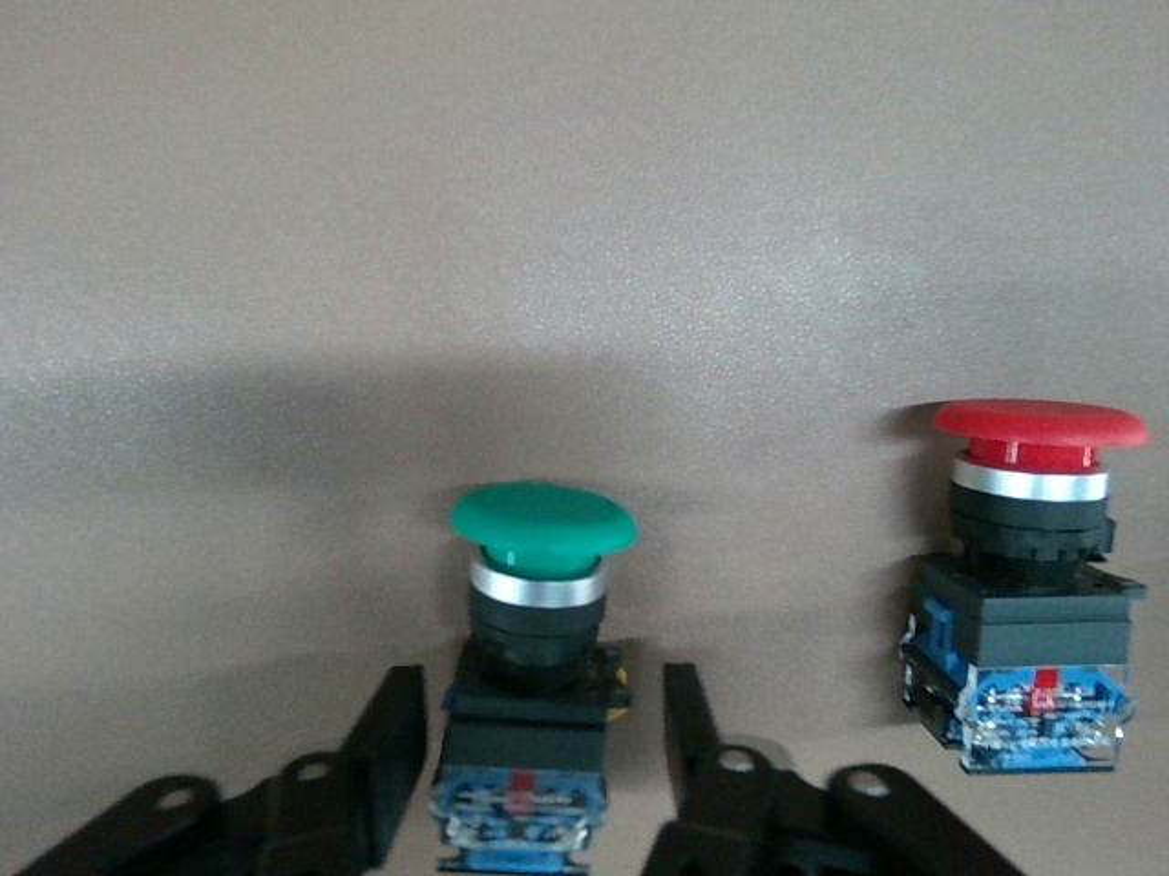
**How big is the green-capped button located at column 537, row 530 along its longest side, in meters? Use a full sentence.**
Along its longest axis, the green-capped button located at column 537, row 530 measures 0.04 metres.

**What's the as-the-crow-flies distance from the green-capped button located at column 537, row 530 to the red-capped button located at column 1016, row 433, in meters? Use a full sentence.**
The distance from the green-capped button located at column 537, row 530 to the red-capped button located at column 1016, row 433 is 0.10 metres.

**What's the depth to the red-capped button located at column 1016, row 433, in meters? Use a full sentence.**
The red-capped button located at column 1016, row 433 lies at roughly 0.14 metres from the camera.

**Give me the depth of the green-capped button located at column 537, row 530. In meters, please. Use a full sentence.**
The camera sees the green-capped button located at column 537, row 530 at a depth of 0.14 metres.

